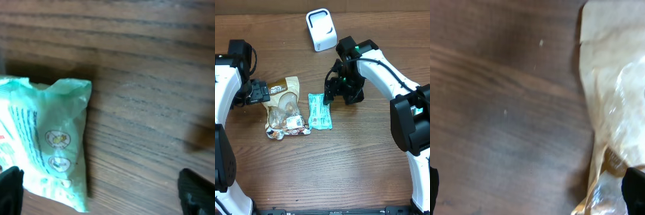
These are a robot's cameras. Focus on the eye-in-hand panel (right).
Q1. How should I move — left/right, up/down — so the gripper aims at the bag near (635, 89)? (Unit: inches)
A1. right 2.7 inches, then up 1.2 inches

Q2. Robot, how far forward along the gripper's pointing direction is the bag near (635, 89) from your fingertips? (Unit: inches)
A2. approx. 1.7 inches

